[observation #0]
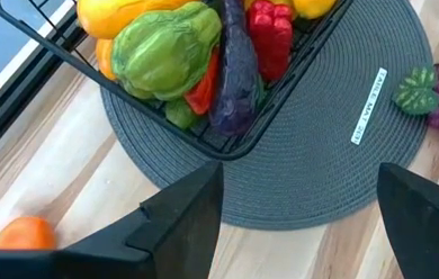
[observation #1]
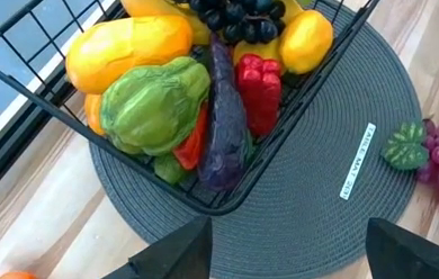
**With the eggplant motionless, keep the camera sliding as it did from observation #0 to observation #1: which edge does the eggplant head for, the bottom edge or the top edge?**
The bottom edge.

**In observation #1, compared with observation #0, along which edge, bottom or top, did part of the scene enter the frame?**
Top.

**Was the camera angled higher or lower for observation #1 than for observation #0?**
Higher.

